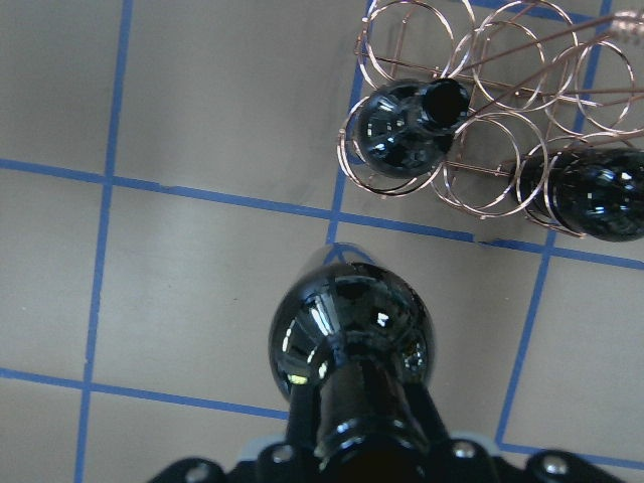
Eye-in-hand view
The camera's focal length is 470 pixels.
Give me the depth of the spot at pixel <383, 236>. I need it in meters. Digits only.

0.510

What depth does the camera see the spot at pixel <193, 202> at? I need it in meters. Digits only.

0.501

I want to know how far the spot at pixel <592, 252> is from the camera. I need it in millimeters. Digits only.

515

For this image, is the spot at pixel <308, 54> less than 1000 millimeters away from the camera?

Yes

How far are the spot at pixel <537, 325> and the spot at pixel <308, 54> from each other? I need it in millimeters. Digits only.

390

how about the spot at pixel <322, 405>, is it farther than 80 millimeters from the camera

Yes

